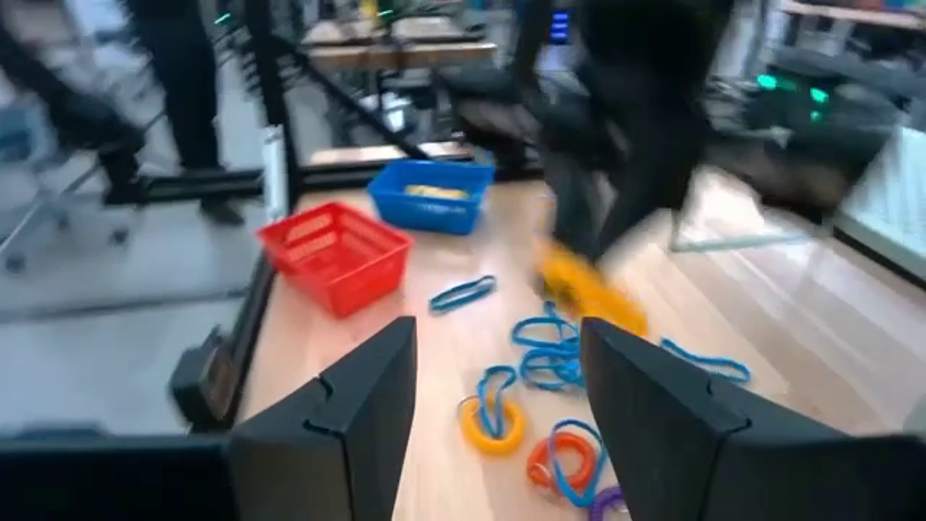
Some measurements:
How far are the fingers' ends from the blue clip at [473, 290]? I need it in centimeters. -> 42.3
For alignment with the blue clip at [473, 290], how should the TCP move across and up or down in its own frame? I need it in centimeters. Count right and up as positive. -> 0.3, -16.5
